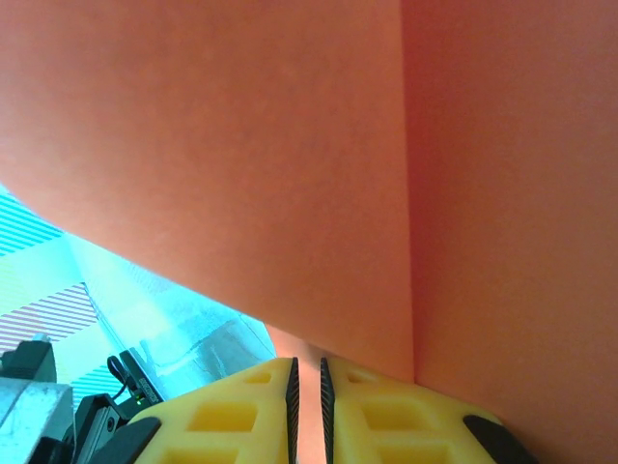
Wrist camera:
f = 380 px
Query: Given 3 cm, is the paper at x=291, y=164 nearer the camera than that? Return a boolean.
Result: false
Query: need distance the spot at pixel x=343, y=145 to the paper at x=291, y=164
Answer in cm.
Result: 1.0 cm
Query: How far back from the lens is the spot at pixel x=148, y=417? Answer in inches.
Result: 2.5 in
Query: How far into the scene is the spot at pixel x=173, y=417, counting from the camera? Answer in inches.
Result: 2.5 in
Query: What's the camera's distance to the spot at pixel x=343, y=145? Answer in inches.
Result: 2.5 in
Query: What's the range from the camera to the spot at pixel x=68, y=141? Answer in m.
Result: 0.071 m
